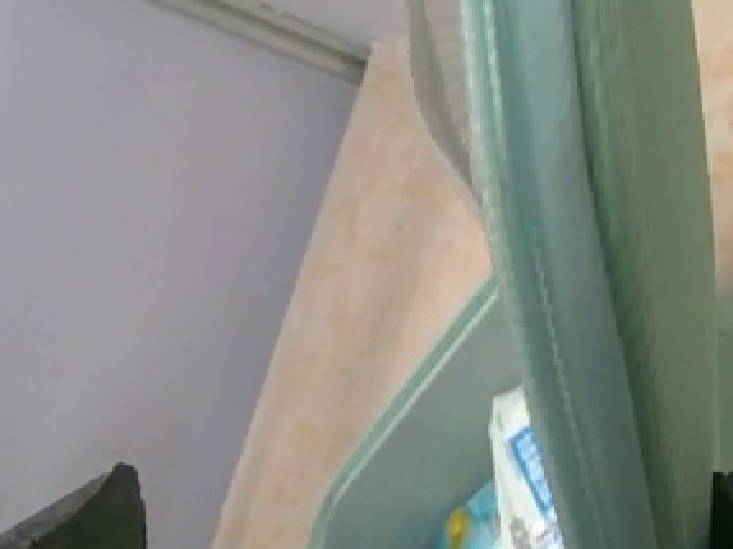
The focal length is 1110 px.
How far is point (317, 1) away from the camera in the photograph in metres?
0.923

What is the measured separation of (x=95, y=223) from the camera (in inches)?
38.55

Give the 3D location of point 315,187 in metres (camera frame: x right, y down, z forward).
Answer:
(-0.045, -0.079, 1.039)

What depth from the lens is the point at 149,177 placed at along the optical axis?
99.1 cm

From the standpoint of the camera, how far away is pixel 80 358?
3.225ft

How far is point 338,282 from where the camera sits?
2.876ft

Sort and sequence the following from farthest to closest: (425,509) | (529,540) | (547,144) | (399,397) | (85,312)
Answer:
(85,312) > (425,509) > (399,397) > (529,540) > (547,144)

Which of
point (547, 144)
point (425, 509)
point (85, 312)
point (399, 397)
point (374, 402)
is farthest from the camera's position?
point (85, 312)

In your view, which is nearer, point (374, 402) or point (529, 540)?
point (529, 540)

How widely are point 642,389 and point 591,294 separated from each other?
0.012 metres

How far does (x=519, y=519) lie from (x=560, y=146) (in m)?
0.349

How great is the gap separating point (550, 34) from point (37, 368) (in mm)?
931

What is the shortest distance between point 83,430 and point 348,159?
1.096 ft

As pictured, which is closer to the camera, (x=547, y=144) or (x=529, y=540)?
(x=547, y=144)

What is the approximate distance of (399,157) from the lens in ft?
2.731

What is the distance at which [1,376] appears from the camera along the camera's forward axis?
96.5 centimetres

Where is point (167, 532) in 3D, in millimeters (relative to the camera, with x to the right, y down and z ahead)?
(-181, 238, 1019)

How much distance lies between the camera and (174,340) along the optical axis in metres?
1.008

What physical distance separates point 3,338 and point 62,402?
74mm

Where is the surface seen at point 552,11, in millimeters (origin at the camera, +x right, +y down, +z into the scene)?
(16, -23, 96)

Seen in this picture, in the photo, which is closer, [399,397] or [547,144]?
[547,144]

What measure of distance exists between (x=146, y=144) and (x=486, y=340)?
61.1 cm

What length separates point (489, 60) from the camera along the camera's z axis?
0.099 m
